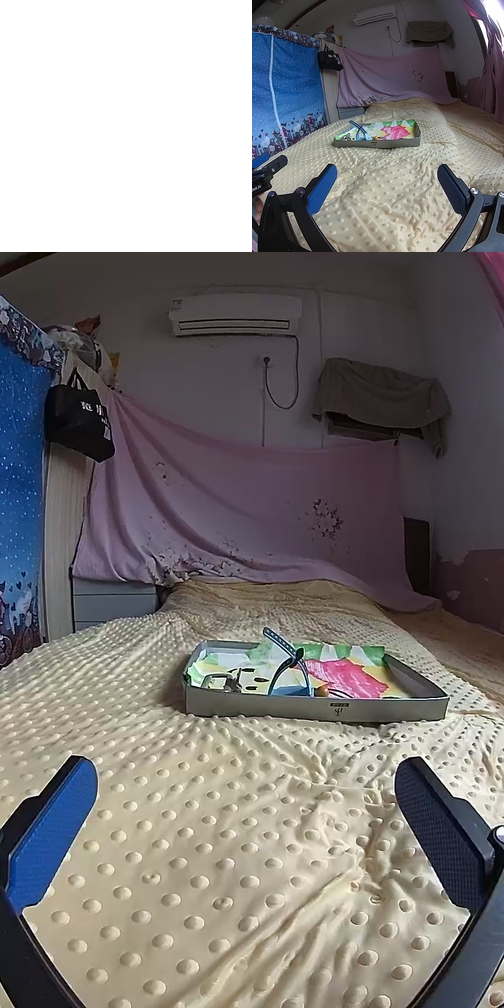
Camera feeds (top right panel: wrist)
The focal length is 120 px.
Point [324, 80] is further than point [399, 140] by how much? 1.07 metres, approximately.
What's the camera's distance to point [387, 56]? Approximately 1.79 metres.
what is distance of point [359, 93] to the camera It's roughly 1.70 metres from the lens.
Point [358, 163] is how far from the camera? It's 0.35 metres away.
